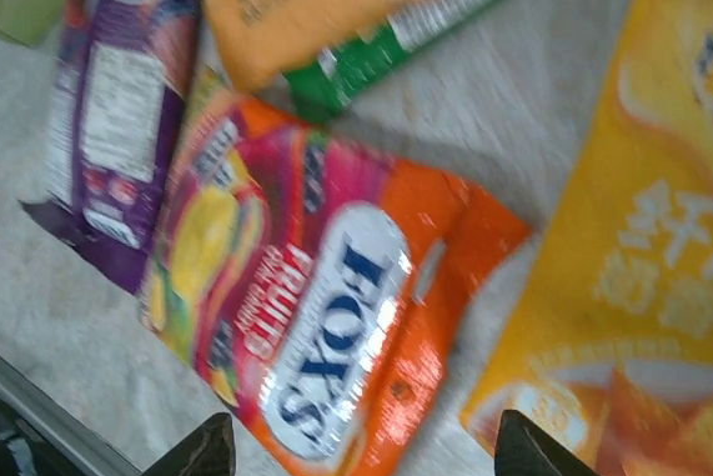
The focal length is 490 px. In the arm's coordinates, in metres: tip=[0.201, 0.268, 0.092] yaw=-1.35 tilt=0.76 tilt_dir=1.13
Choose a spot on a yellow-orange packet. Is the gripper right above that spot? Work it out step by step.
Yellow-orange packet: at (652, 272)
Where the gripper would land: (491, 376)
Error right in the picture: about 0.042 m
Error up in the picture: about 0.032 m
Picture right, in the arm's axes = (cos(yaw), sin(yaw)) = (cos(-1.35), sin(-1.35)) = (0.219, -0.976)
Picture up, in the arm's axes = (-sin(yaw), cos(yaw)) = (0.976, 0.219)
Move = error right * picture right + error up * picture up = 0.042 * (0.219, -0.976) + 0.032 * (0.976, 0.219) = (0.040, -0.034) m
New position = tip + move = (0.201, 0.268) + (0.040, -0.034) = (0.241, 0.234) m
Distance to move = sqrt(0.040^2 + (-0.034)^2) = 0.052 m
Lined up (within 0.02 m)? 0.052 >= 0.02, so no
